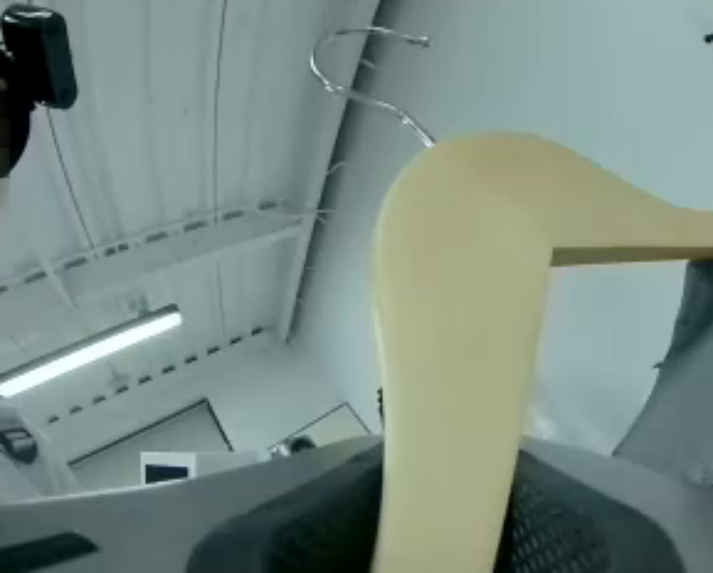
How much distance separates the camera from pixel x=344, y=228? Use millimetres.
2390 millimetres
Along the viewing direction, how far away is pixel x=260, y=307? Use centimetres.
347.7 centimetres
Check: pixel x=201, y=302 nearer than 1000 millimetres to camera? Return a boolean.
False
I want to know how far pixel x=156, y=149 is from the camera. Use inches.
64.8 inches
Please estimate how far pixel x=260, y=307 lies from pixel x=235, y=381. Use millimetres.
810 millimetres
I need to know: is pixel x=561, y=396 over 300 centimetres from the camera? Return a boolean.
False
